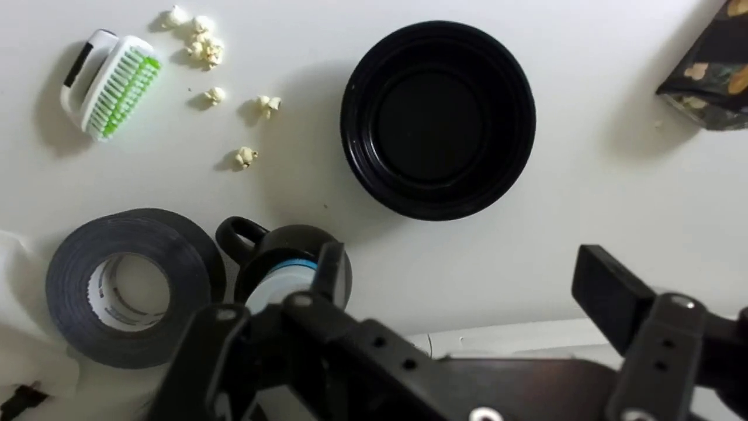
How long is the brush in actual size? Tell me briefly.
The longest visible dimension of the brush is 10.1 cm.
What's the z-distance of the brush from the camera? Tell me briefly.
The brush has a depth from the camera of 39.7 cm.
